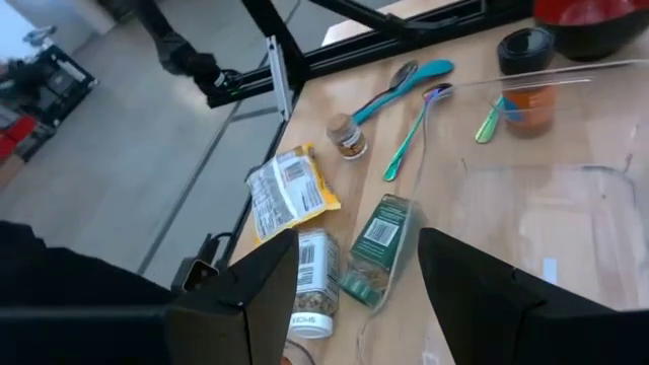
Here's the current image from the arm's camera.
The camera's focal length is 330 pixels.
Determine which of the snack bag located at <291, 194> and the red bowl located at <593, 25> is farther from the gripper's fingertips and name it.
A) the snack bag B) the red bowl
B
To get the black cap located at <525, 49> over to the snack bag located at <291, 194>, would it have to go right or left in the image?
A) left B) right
A
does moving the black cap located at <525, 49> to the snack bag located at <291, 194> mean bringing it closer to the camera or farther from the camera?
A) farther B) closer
A
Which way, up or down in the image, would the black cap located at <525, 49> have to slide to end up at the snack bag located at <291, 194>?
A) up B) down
B
